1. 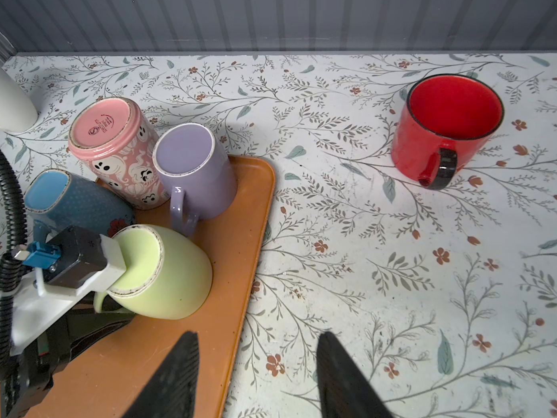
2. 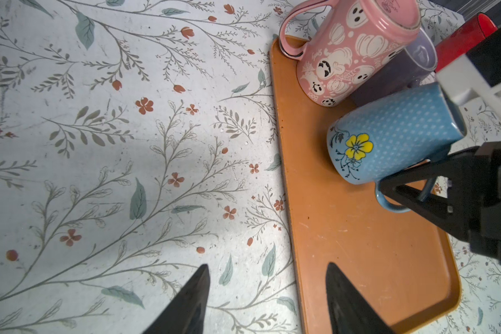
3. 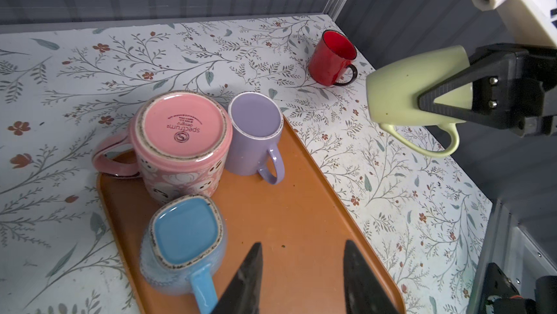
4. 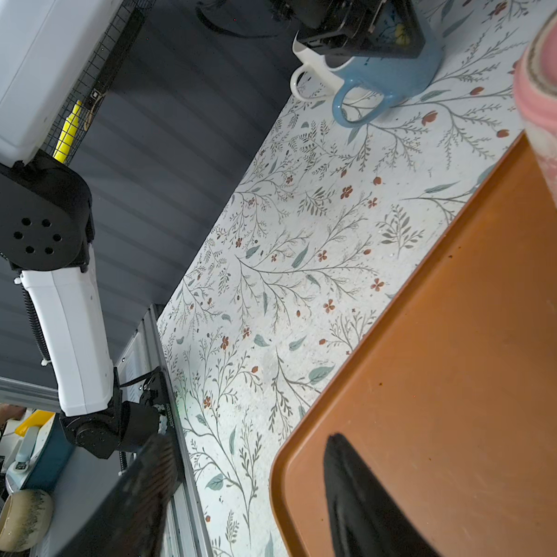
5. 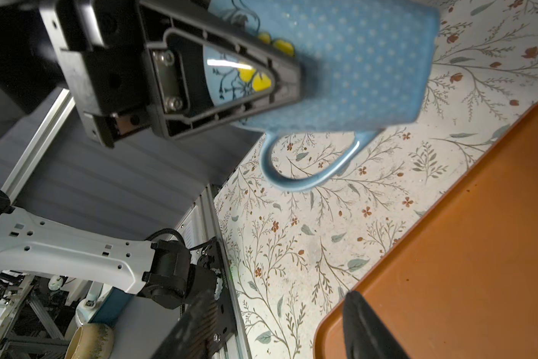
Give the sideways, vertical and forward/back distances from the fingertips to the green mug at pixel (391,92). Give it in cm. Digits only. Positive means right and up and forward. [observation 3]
(10.6, 1.0, 18.0)
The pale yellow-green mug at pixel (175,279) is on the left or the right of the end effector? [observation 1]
left
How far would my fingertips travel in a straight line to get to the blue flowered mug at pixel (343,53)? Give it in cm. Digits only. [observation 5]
9.8
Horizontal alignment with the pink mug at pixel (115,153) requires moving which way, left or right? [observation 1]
left
